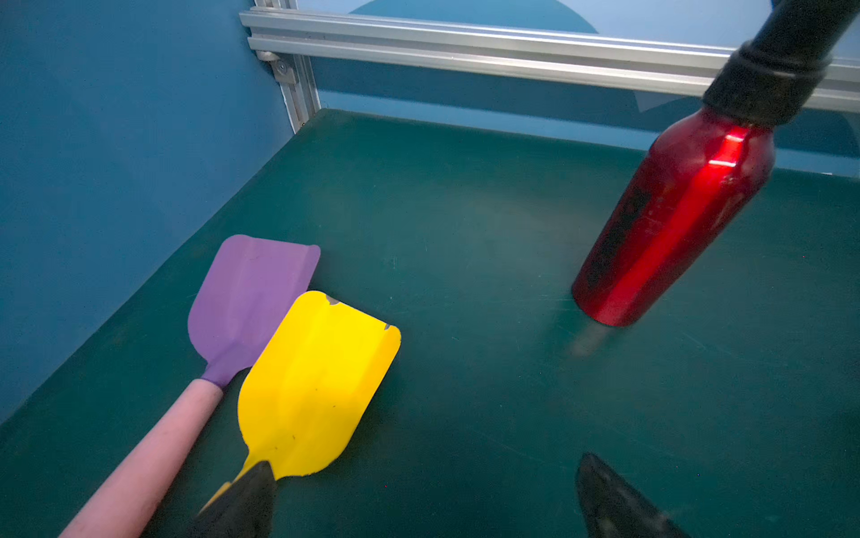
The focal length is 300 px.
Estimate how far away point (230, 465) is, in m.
0.153
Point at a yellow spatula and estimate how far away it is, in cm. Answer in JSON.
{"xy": [318, 372], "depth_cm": 15.6}
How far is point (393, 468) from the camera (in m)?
0.155
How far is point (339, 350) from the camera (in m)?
0.159
